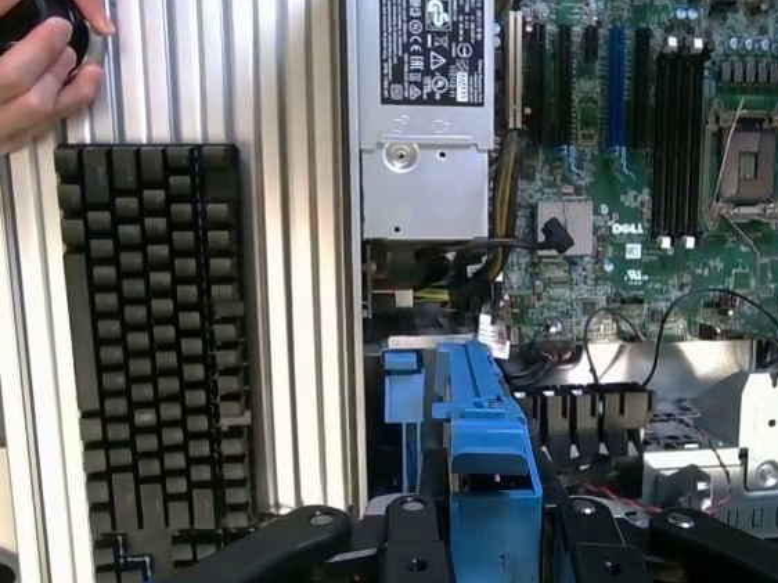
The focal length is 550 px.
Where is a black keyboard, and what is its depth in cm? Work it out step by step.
Pixel: (152, 351)
Opposite edges: (78, 377), (249, 361)
Size in pixels = sqrt((249 - 78)**2 + (377 - 361)**2) = 172 px
True size ~ 12.0 cm
Distance from the camera = focal length * true size / size in pixels = 550 * 12.0 / 172 = 38.4 cm
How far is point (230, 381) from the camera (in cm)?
40.0
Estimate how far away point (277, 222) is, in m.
0.42
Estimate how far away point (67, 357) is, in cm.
41.5
